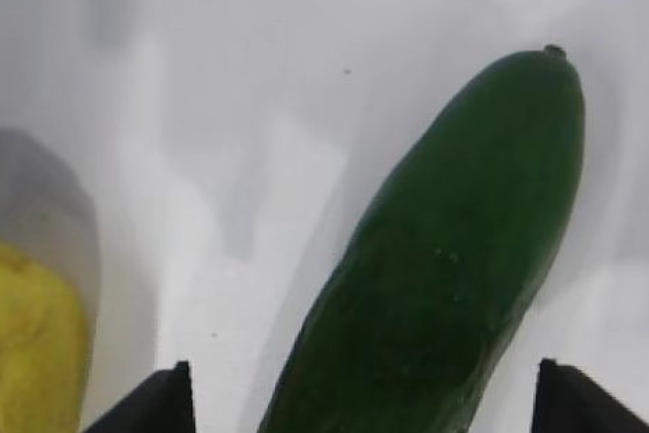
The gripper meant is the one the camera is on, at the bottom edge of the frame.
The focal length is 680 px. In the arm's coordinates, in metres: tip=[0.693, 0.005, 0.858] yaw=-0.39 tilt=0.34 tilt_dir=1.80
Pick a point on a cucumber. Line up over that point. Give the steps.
Cucumber: pixel (405, 382)
Going straight down, the gripper lands at: (359, 414)
Error right in the picture ≈ 0.008 m
Error up in the picture ≈ 0.007 m
Picture right, in the arm's axes = (cos(yaw), sin(yaw)) = (cos(-0.39), sin(-0.39)) = (0.925, -0.380)
Picture up, in the arm's axes = (-sin(yaw), cos(yaw)) = (0.380, 0.925)
Move = error right × picture right + error up × picture up = 0.008 × (0.925, -0.380) + 0.007 × (0.380, 0.925) = (0.010, 0.003) m
Target = tip + move = (0.693, 0.005) + (0.010, 0.003) = (0.703, 0.008) m
Length of the move = √(0.010² + 0.003²) = 0.010 m
Lined up before the move (within 0.02 m)? 0.010 < 0.02, so yes
